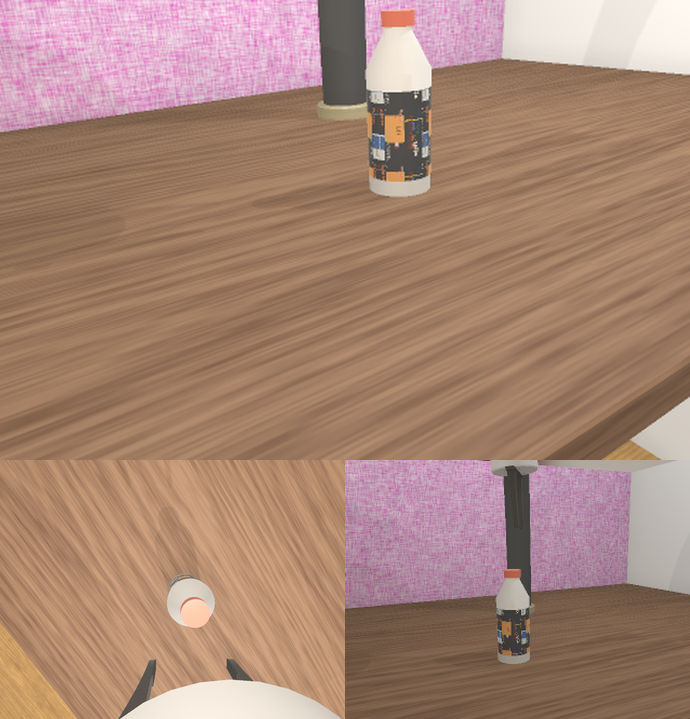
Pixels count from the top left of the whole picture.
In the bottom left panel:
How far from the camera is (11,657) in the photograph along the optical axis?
1327 mm

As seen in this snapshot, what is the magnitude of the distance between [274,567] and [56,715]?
165.2cm

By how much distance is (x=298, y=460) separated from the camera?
345 mm

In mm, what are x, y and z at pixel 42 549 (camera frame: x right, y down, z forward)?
(-227, -70, 363)

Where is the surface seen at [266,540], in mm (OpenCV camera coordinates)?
(164, -85, 363)

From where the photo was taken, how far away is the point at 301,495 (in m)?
0.35

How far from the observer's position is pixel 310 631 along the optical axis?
387 mm

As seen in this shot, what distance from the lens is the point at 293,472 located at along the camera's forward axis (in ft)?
1.14

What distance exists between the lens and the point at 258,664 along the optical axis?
39.6cm

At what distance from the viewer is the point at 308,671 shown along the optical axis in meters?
0.40

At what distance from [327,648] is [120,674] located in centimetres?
39.4

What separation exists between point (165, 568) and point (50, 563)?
205 millimetres

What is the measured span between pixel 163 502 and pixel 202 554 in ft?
0.36

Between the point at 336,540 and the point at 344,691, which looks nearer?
the point at 336,540

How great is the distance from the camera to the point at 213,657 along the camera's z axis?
39.3 cm

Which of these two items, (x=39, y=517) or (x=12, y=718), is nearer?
(x=39, y=517)

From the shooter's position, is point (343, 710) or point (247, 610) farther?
point (343, 710)
